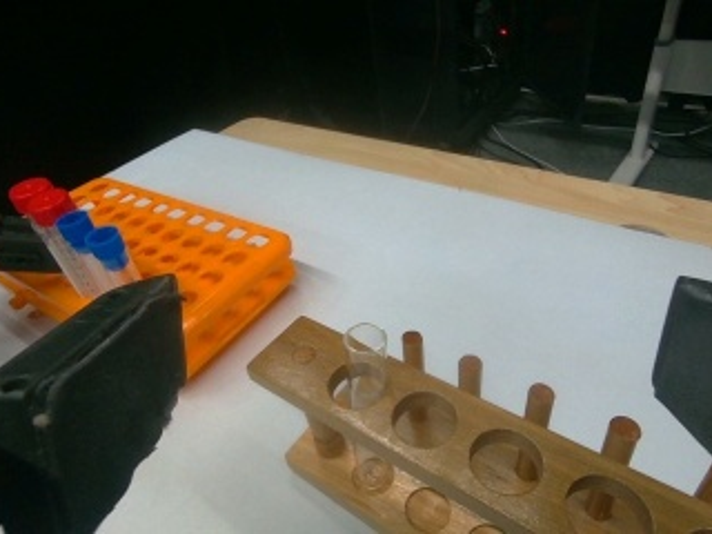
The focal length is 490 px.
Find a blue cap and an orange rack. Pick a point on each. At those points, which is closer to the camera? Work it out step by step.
Blue cap: at (105, 241), depth ~ 23.5 cm
Orange rack: at (225, 254), depth ~ 32.8 cm
Compare the depths: 23.5 < 32.8
Closer: blue cap
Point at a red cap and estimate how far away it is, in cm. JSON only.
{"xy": [36, 183], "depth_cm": 26.6}
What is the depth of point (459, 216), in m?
0.413
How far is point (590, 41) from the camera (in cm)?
144.4
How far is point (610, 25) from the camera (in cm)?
182.9
